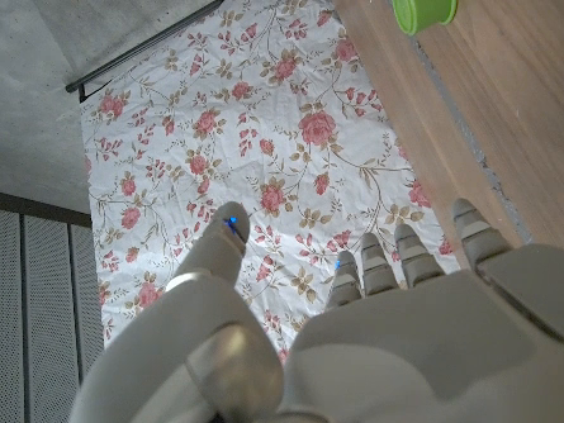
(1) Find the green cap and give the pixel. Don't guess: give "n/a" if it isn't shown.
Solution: (422,9)
